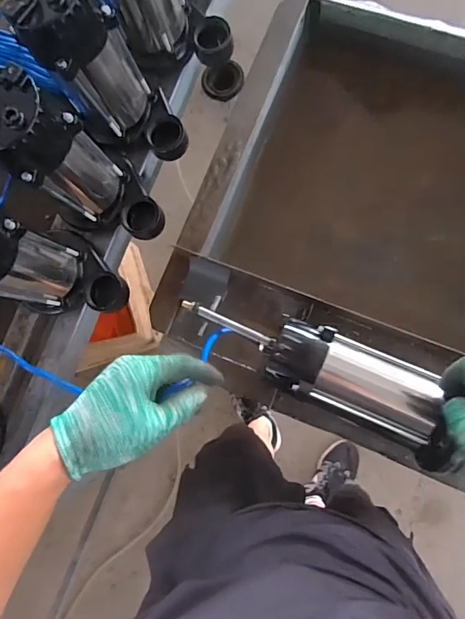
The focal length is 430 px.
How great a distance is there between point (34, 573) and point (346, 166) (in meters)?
1.397

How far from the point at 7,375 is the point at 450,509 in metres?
1.225

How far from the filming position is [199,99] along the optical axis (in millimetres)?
1468

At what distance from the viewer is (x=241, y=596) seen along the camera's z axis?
0.994ft

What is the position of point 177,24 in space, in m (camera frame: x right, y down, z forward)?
(-0.078, -0.401, 0.600)

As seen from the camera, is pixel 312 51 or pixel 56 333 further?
pixel 312 51

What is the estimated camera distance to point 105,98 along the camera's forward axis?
55.2 cm

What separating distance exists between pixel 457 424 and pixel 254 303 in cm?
29.8

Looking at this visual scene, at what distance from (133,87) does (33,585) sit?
1.384 m

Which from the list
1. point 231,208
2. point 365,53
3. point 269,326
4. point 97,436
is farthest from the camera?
point 365,53

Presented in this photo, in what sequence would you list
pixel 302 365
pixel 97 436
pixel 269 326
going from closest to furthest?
pixel 97 436 < pixel 302 365 < pixel 269 326

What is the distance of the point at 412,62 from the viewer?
71.9cm

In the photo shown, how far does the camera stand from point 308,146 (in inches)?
31.80

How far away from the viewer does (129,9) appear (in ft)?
1.813

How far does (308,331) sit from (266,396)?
0.446ft

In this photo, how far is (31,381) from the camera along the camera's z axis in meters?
0.614

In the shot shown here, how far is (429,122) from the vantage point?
0.743 m

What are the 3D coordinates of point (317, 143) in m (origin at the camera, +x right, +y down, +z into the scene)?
(0.160, -0.313, 0.804)

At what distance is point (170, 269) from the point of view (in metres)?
0.613

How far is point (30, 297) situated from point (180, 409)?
274 millimetres

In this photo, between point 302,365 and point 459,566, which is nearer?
point 302,365

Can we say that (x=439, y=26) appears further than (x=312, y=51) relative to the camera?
No

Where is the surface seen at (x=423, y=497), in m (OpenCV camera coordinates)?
(0.563, 0.554, 1.261)
